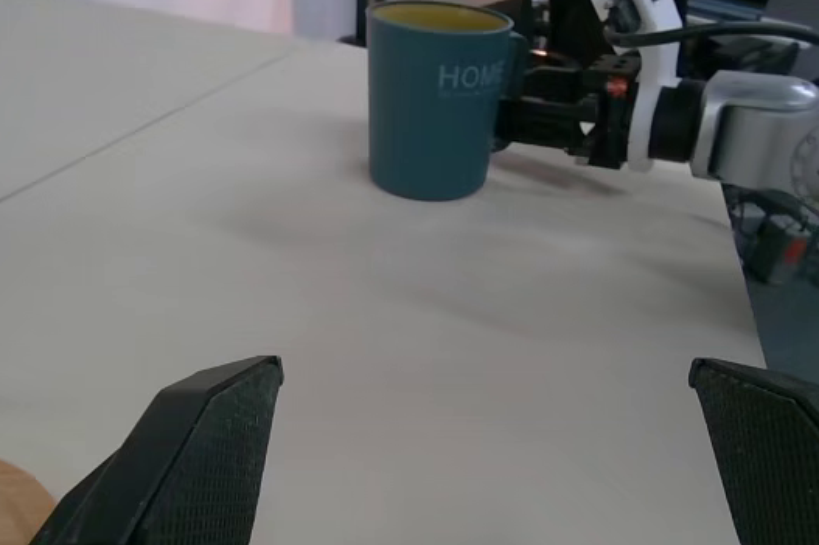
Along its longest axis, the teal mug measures 12.0 centimeters.
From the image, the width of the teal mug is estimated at 7.3 centimeters.
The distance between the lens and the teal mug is 32.2 centimeters.
